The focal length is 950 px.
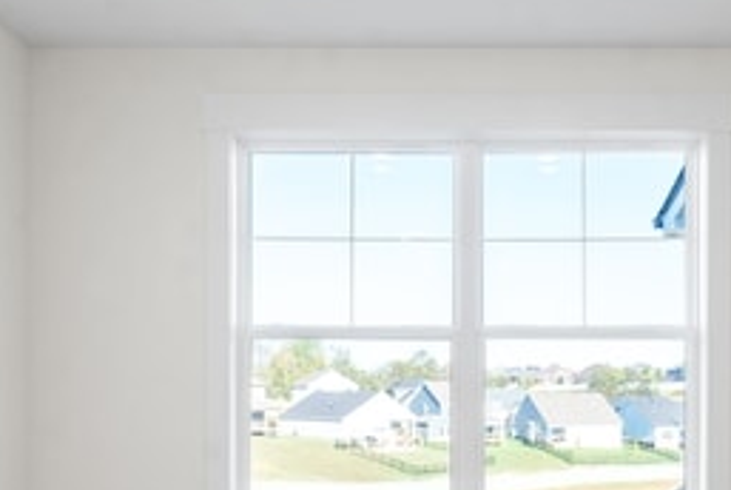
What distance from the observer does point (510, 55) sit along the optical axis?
382 centimetres

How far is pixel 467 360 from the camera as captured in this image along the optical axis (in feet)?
12.4

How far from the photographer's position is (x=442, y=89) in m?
3.83

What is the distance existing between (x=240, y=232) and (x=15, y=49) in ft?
3.44

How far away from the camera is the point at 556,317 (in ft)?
12.5

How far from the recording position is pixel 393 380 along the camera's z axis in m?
3.86

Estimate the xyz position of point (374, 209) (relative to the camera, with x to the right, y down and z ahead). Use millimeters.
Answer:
(46, -132, 3952)

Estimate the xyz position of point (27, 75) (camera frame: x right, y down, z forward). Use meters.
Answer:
(-1.29, -0.63, 3.99)

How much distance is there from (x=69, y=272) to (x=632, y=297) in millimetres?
2224

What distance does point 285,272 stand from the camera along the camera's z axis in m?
3.96

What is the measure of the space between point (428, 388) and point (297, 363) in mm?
542

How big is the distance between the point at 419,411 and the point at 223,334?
2.74ft

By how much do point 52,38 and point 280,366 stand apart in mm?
1499

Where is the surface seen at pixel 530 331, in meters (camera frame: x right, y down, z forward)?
(0.67, 0.35, 3.79)

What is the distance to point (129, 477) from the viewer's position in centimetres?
376

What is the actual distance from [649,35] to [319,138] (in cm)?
133

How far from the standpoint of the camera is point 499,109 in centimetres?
379

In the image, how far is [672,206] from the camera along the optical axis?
12.5 ft
